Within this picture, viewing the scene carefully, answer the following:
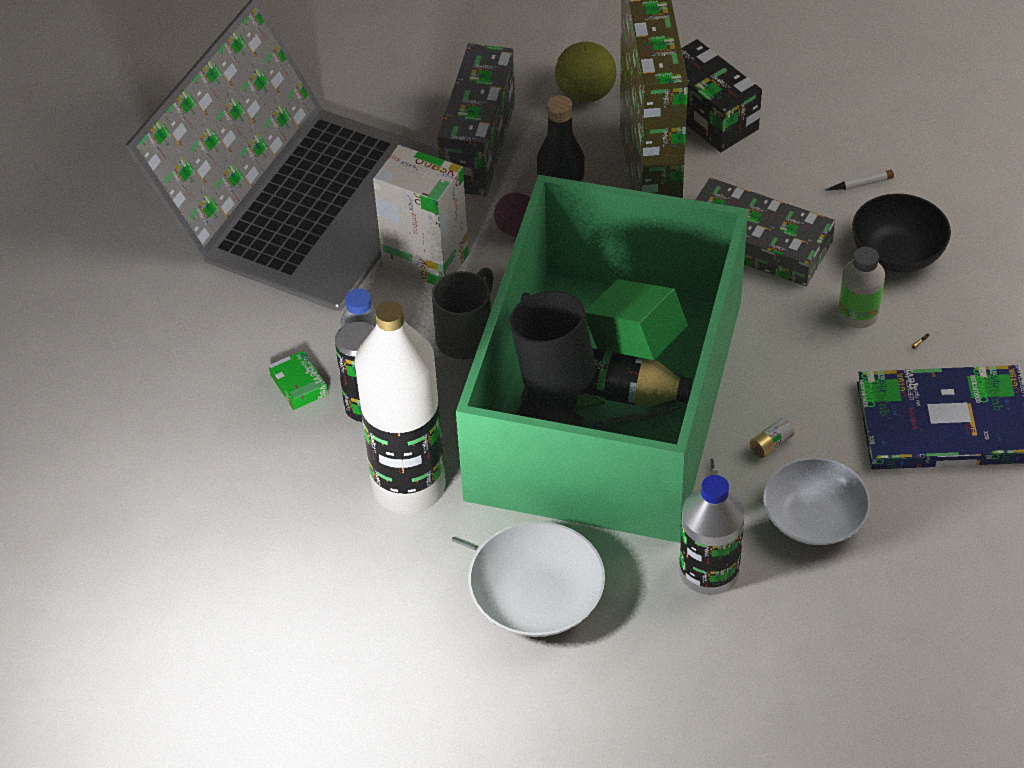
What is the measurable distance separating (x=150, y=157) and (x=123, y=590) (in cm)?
57.2

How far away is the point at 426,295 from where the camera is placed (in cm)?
277.6

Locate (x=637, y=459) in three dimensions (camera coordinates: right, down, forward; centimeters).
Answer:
(13.9, 8.4, 242.0)

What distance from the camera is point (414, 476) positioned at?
250.6 centimetres

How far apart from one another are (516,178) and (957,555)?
79.9 centimetres

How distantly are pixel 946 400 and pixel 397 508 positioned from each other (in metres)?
0.671

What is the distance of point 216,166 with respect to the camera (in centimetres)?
282.7

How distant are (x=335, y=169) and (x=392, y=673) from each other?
0.784 m

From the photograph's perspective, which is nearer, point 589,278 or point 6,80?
point 589,278

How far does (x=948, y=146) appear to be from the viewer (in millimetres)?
2916

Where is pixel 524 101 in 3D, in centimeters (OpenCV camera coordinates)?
(1.7, -38.8, 299.6)

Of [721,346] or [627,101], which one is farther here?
[627,101]

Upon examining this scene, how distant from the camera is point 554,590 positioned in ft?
8.139

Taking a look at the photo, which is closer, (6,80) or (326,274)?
(326,274)

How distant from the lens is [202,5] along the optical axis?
3143 mm

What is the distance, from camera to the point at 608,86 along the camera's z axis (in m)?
2.955

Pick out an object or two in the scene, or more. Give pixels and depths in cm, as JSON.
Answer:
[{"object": "laptop", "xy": [267, 168], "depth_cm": 290.1}, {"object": "ball", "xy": [511, 212], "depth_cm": 279.4}]

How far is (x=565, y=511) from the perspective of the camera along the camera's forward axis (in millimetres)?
2532
